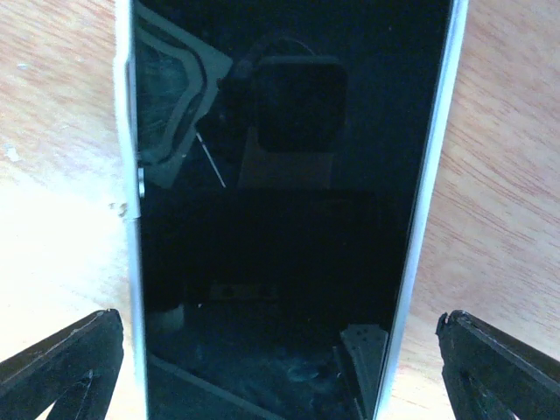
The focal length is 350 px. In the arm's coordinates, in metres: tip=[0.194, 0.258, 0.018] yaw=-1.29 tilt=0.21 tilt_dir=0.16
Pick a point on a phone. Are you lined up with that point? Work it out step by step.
Phone: at (281, 122)
Spot straight below the gripper: (279, 317)
Offset right in the image ≈ 0.001 m
Offset up in the image ≈ 0.056 m
Image right, in the arm's axes = (cos(yaw), sin(yaw)) = (cos(-1.29), sin(-1.29)) = (0.277, -0.961)
Image up, in the arm's axes = (-sin(yaw), cos(yaw)) = (0.961, 0.277)
Move = offset right * image right + offset up * image up = 0.001 * (0.277, -0.961) + 0.056 * (0.961, 0.277) = (0.054, 0.015) m
New position = tip + move = (0.194, 0.258) + (0.054, 0.015) = (0.248, 0.273) m
Length of the move = sqrt(0.054^2 + 0.015^2) = 0.056 m
Lined up (within 0.02 m)? 0.056 >= 0.02, so no
